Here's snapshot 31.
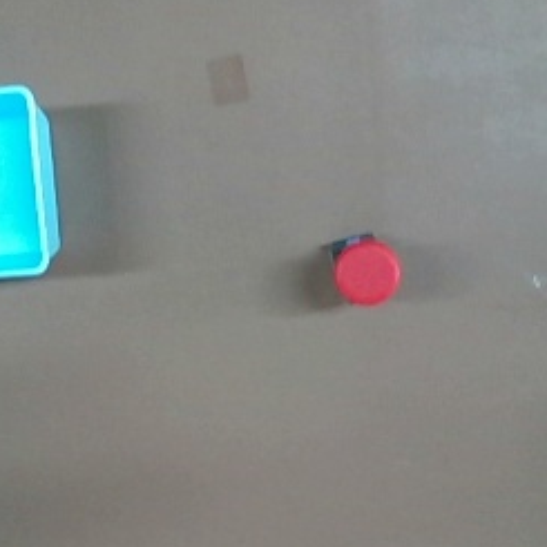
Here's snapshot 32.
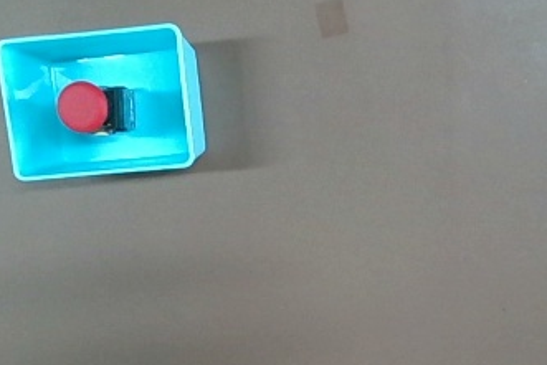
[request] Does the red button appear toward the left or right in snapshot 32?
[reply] left
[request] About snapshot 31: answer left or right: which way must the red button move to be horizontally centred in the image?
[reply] left
